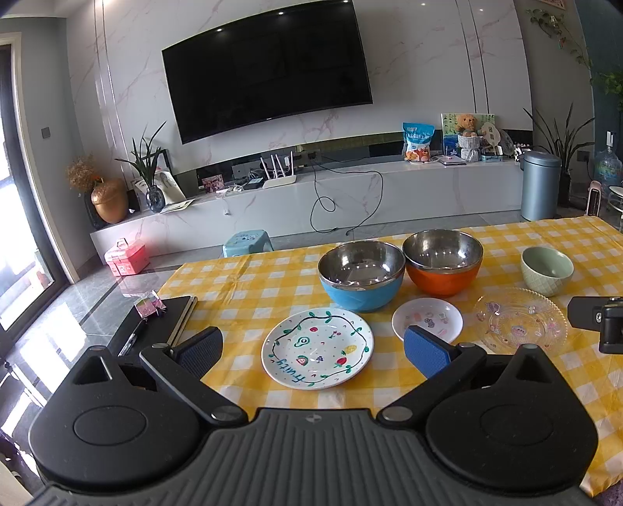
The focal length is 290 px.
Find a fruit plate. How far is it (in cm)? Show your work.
Position in the image: (317, 347)
Opposite edges: (261, 360), (373, 337)
Size in the image = √((373 − 261)² + (360 − 337)²) = 114 px
Physical size ≈ 15.1 cm
Distance = focal length × physical size / size in the image = 290 × 15.1 / 114 = 38.4 cm
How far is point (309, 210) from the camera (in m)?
1.667
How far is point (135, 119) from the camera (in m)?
1.660
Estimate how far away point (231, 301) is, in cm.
52.1
